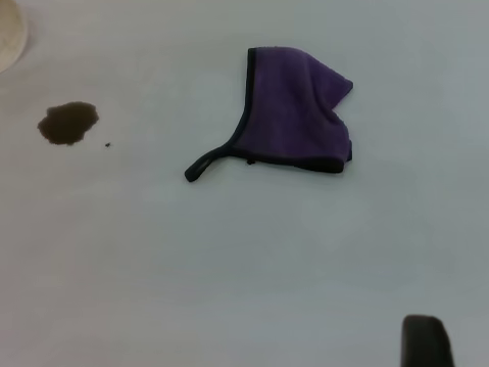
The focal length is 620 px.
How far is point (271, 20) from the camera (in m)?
0.655
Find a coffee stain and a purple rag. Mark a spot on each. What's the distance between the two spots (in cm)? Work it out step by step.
Coffee stain: at (67, 122), depth ≈ 58.5 cm
Purple rag: at (294, 111), depth ≈ 58.3 cm
Gap in the image plane ≈ 21.2 cm
Depth gap = 58.5 - 58.3 = 0.2 cm
Total distance = √(gap in the image plane² + depth gap²) = √(21.2² + 0.2²) = 21.2 cm
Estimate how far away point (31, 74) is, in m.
0.615
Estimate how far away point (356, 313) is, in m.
0.488
